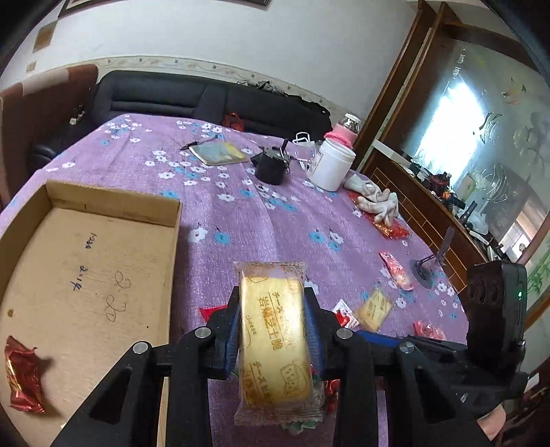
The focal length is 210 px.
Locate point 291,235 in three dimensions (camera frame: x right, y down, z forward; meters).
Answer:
(0.028, -0.002, 0.297)

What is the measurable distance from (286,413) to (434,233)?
111.3cm

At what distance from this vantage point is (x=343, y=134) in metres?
0.492

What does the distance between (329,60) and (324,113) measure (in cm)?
51.0

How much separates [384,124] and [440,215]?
92.1cm

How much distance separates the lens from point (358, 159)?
159.0 cm

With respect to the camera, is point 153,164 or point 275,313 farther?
point 153,164

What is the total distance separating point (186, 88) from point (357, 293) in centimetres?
144.1

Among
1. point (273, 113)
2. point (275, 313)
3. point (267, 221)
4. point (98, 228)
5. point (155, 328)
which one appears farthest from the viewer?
point (273, 113)

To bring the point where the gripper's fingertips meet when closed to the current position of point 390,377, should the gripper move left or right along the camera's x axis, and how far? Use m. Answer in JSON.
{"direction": "right", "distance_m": 0.047}

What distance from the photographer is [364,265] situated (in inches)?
12.22

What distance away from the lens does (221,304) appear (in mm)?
187

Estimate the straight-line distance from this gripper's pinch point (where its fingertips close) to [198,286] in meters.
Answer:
0.089

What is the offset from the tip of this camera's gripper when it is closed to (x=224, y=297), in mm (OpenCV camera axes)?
(-45, 23, 63)

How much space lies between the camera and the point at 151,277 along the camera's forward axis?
174mm

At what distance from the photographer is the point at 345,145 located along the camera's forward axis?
1.619 ft

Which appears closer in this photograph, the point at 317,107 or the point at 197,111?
the point at 197,111

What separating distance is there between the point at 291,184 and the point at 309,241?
0.163m

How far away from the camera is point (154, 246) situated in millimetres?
200

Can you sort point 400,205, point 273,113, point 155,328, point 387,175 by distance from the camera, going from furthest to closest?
point 273,113
point 387,175
point 400,205
point 155,328

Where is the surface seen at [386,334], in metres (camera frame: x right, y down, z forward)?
(0.150, 0.128, 0.224)

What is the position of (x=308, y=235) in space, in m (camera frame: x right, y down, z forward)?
(0.055, -0.002, 0.313)

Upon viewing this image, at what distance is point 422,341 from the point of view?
0.495ft

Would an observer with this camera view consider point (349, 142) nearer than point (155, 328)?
No

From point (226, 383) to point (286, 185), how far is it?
36.2 cm

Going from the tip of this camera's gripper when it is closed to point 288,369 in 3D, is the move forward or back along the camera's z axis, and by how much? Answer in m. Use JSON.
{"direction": "back", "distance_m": 0.044}

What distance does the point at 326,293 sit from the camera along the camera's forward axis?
24.7 cm
